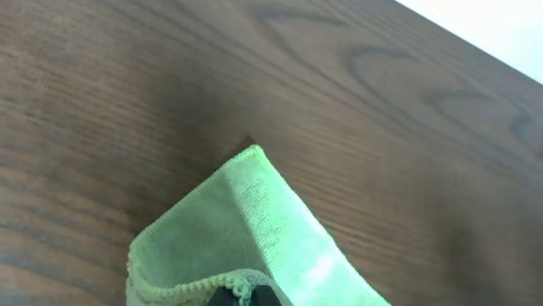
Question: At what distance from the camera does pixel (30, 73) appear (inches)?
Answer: 9.5 in

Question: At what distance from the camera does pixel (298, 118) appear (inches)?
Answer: 13.3 in

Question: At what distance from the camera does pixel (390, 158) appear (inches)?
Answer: 14.8 in

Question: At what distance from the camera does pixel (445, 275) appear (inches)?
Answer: 14.3 in

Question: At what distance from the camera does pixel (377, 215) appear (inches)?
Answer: 13.6 in

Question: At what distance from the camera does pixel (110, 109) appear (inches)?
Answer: 10.3 in

